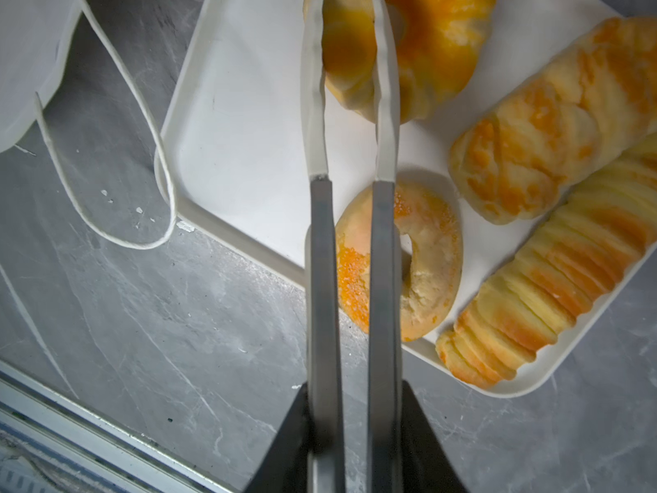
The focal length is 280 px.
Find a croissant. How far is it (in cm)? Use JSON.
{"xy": [607, 93], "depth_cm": 13.0}
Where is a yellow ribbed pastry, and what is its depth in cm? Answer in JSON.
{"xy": [440, 29], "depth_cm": 12.8}
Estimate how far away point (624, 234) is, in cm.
15.4
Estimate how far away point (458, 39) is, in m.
0.13
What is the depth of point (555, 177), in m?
0.14
